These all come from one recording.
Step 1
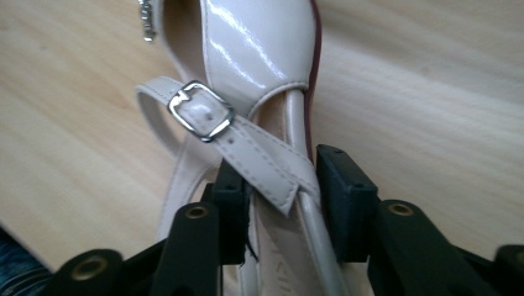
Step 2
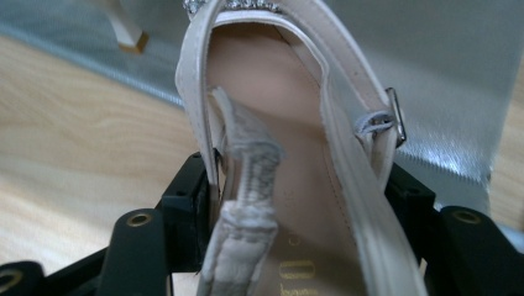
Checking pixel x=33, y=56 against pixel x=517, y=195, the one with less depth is pixel x=517, y=195.
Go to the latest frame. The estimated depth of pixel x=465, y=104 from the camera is 16.5 cm.
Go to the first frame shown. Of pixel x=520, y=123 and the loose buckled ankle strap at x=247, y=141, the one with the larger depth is pixel x=520, y=123.
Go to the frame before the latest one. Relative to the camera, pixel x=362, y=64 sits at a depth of 15.7 cm.
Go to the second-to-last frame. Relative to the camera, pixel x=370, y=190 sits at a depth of 7.0 cm.
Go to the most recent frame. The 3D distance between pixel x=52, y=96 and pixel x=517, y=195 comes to 29.3 cm.
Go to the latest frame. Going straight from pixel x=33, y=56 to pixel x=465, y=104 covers 29.2 cm.
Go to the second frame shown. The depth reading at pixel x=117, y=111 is 17.6 cm.
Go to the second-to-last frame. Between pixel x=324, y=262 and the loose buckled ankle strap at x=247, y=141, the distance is 4.1 cm.
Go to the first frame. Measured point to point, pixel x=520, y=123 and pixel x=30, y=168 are 31.7 cm apart.
